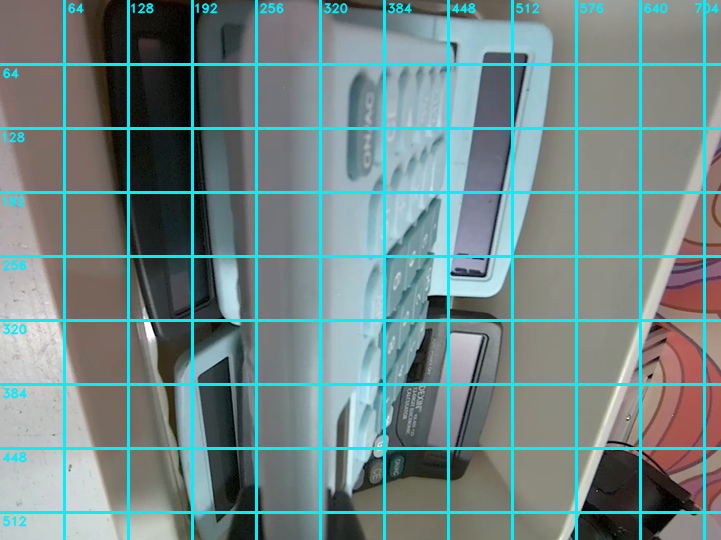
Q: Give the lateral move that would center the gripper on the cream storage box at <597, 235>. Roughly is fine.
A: 139 mm to the right
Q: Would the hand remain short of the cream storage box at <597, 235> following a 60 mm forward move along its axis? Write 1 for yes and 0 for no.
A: 1
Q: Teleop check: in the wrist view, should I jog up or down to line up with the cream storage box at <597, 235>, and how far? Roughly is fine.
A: 11 mm up
